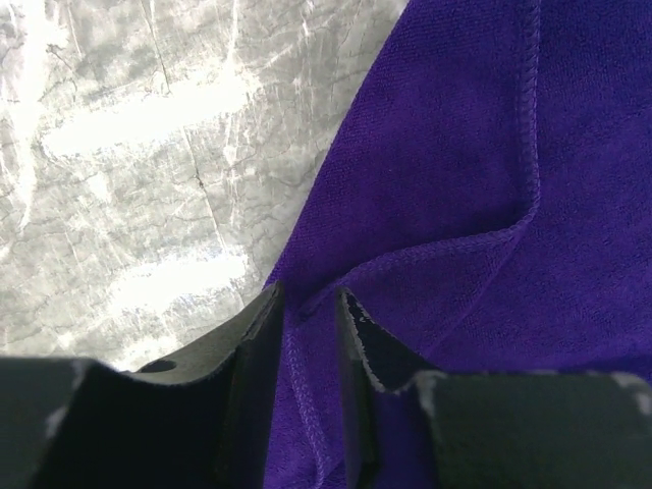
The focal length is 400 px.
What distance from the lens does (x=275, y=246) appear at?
0.553ft

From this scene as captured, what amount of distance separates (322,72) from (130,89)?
0.231ft

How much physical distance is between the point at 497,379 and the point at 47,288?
0.629ft

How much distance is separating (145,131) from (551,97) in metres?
0.154

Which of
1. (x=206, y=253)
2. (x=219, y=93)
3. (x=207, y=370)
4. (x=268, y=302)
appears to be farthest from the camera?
(x=206, y=253)

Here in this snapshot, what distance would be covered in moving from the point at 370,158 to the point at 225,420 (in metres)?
0.107

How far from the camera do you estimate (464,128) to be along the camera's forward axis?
0.489 feet

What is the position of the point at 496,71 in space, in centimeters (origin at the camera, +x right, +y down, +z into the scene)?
(6.1, -6.2, 14.1)

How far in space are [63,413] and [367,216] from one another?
131 millimetres

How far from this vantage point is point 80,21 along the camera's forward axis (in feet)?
0.448

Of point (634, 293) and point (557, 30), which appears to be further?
point (634, 293)

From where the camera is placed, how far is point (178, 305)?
0.576ft

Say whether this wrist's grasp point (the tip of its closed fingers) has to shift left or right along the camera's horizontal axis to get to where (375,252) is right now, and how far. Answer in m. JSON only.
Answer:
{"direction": "right", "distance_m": 0.026}

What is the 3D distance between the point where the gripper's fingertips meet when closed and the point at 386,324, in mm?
39

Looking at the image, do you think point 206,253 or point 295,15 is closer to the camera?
point 295,15

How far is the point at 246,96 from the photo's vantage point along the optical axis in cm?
14.8

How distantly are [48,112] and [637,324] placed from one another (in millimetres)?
268

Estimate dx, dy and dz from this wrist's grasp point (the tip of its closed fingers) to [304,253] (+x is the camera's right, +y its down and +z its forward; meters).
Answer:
(-0.002, -0.015, 0.007)

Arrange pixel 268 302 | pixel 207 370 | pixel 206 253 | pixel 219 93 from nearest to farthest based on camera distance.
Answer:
pixel 207 370, pixel 268 302, pixel 219 93, pixel 206 253

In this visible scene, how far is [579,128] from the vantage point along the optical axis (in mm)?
154

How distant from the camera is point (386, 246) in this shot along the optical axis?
159 millimetres

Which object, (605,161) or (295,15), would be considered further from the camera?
(605,161)

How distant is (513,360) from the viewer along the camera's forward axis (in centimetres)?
18.6

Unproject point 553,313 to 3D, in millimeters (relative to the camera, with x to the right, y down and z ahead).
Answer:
(105, 30, 182)

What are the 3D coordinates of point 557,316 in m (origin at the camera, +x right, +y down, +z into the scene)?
(0.108, 0.032, 0.182)

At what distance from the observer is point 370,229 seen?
0.156 metres

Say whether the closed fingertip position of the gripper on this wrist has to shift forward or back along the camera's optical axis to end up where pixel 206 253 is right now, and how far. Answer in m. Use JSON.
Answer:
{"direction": "forward", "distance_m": 0.019}
